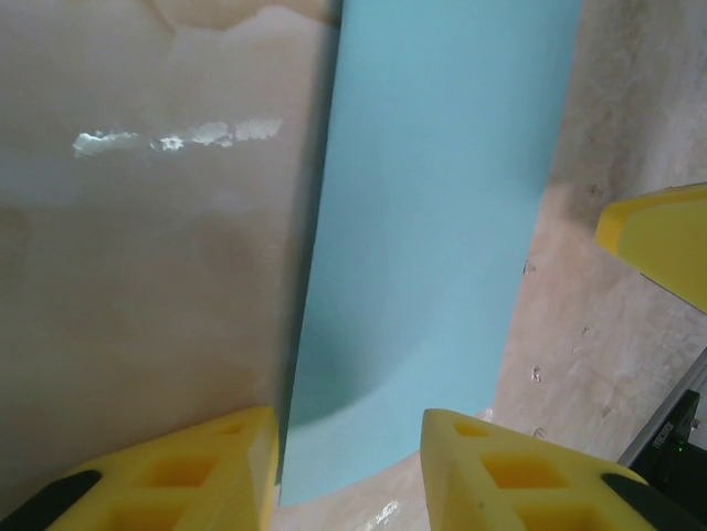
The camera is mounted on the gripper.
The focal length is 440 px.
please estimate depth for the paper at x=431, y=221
I'd estimate 11 centimeters.
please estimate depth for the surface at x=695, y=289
I'd estimate 10 centimeters.
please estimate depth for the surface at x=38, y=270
I'd estimate 6 centimeters.
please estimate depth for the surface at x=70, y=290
I'd estimate 6 centimeters.
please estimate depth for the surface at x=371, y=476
I'd estimate 12 centimeters.
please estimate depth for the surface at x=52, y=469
I'd estimate 7 centimeters.
